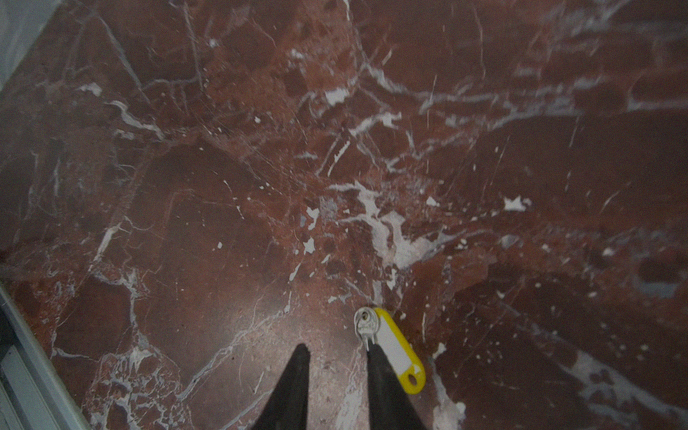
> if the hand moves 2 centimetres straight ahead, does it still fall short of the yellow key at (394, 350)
Yes
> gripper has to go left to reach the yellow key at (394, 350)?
No
